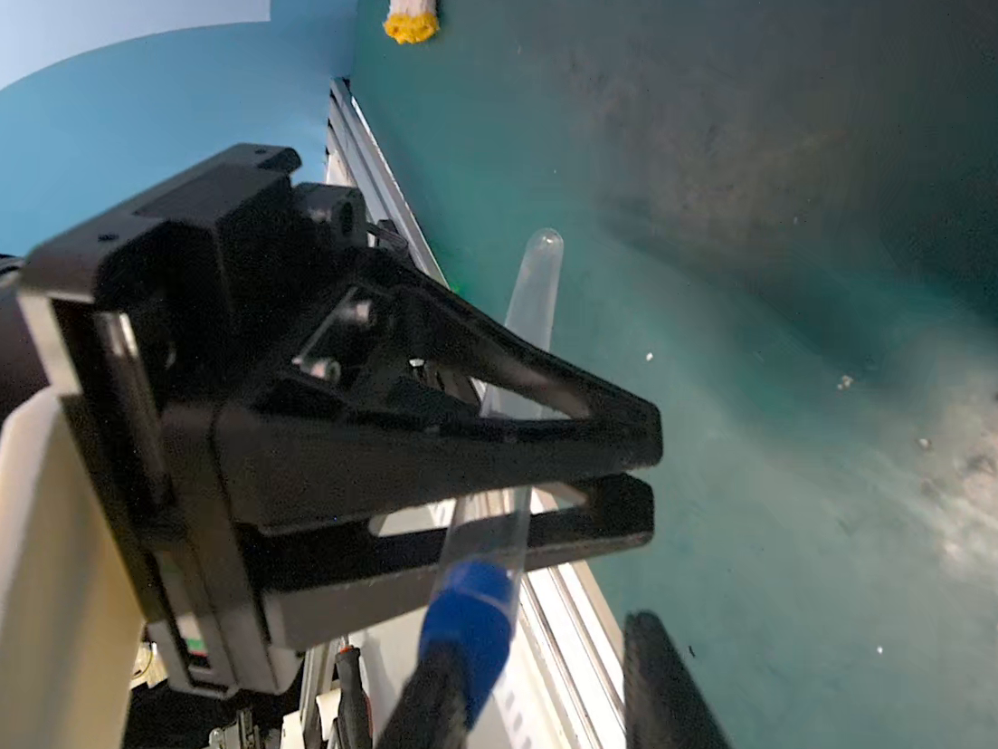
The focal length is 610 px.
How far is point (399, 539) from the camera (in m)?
0.121
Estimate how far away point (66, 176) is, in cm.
53.8
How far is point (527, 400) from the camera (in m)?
0.136
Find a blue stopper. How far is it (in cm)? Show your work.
Pixel: (472, 605)
Edges: (422, 631), (508, 652)
Size in pixels = √((508 - 422)² + (652 - 631)²) = 89 px
Actual size ≈ 1.3 cm
Depth = focal length · actual size / size in pixels = 610 · 1.3 / 89 = 8.9 cm
